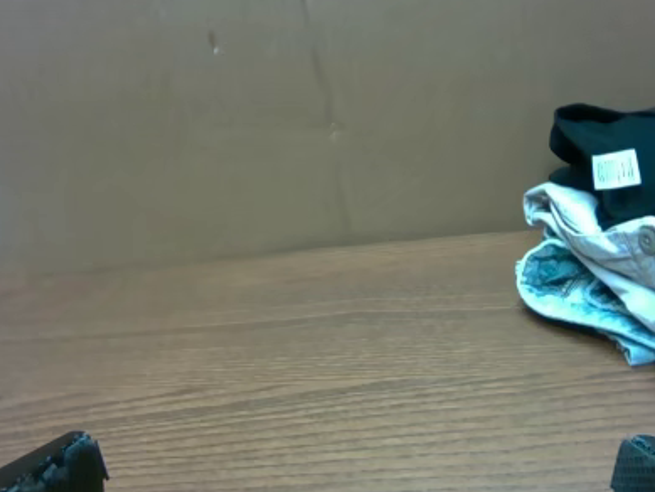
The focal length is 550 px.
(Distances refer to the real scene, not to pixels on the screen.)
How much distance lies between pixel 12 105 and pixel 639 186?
2.086 ft

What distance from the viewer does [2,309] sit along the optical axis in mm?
658

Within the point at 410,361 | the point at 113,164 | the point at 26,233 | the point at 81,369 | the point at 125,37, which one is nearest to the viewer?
the point at 410,361

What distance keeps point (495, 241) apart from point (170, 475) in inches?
15.74

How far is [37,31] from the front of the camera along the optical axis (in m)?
0.58

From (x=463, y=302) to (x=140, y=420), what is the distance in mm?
285

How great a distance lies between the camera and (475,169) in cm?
59.1

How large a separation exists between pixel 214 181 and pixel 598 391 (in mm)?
456

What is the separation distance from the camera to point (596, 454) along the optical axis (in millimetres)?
306

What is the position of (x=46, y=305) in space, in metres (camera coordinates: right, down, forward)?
(-0.324, 0.070, 0.646)

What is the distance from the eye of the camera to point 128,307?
601 mm

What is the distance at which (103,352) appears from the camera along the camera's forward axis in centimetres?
52.2

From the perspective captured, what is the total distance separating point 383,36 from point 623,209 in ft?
0.95

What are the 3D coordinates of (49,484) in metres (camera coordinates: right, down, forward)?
(-0.041, 0.035, 0.081)

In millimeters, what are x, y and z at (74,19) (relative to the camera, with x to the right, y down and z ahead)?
(-255, -229, 571)

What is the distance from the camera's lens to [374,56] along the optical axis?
21.76 inches

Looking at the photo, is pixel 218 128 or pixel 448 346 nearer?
pixel 448 346

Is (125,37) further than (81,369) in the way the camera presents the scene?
Yes

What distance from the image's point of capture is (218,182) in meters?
0.64

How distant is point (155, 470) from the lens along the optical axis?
364mm

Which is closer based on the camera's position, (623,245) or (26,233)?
(623,245)

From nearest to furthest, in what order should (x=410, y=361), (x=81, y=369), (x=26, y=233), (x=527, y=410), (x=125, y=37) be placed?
(x=527, y=410), (x=410, y=361), (x=81, y=369), (x=125, y=37), (x=26, y=233)
